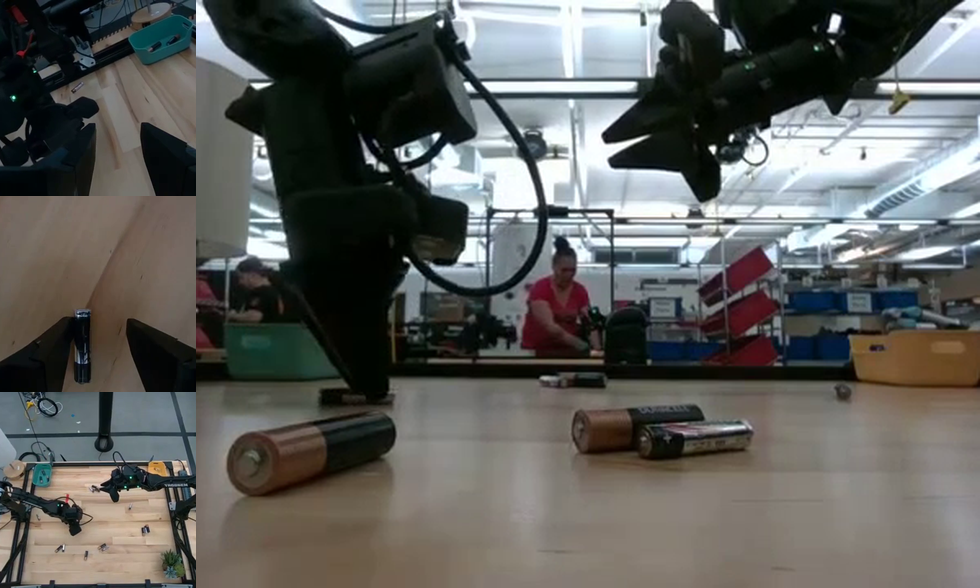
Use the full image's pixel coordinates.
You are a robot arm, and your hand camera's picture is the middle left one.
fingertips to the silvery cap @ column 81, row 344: 1.8 centimetres.
